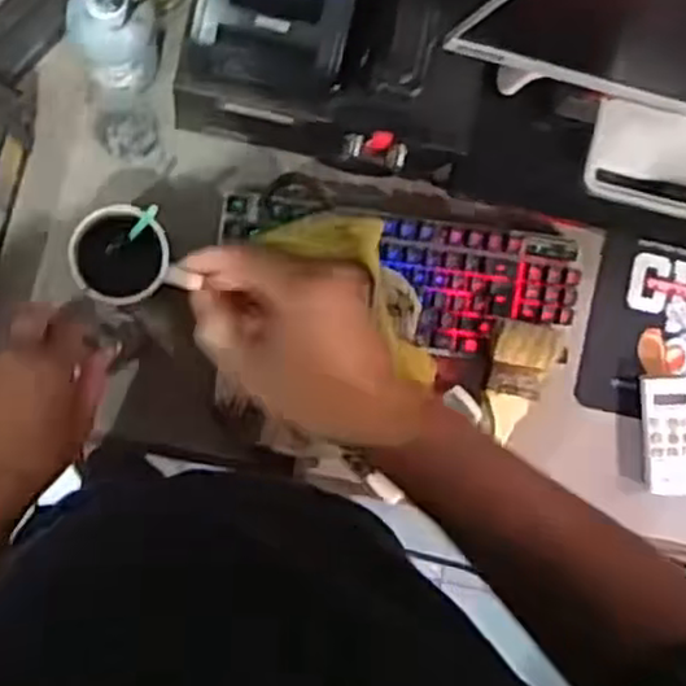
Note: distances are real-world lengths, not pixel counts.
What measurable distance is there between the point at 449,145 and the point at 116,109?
31.8cm

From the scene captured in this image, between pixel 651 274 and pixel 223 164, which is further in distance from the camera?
pixel 651 274

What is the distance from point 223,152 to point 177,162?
4.7cm

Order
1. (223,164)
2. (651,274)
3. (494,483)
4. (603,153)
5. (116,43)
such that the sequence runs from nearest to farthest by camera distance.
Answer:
(494,483) < (116,43) < (603,153) < (223,164) < (651,274)

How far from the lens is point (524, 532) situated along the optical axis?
0.483m

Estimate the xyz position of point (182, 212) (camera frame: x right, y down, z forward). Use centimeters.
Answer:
(-15.7, -12.8, 83.5)

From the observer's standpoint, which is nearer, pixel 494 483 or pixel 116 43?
pixel 494 483

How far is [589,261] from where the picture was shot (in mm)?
880

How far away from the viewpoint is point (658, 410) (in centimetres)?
88.8

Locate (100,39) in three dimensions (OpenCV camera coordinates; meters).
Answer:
(-0.193, -0.242, 0.665)

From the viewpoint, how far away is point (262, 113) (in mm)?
681

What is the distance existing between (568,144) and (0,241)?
53.9cm

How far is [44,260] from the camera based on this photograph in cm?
78.7

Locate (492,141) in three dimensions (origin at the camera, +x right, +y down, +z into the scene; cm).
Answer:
(14.0, -19.0, 82.3)

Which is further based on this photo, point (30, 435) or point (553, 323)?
point (553, 323)

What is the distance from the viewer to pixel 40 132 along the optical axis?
0.784m

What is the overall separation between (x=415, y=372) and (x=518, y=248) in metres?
0.188

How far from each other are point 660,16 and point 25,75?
59.8 cm

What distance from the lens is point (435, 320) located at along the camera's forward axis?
33.00 inches

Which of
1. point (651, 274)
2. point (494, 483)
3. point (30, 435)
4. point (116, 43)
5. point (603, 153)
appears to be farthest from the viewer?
point (651, 274)

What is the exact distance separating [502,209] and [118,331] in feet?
1.255

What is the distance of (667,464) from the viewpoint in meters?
0.892

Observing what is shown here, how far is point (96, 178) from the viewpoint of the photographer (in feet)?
2.646
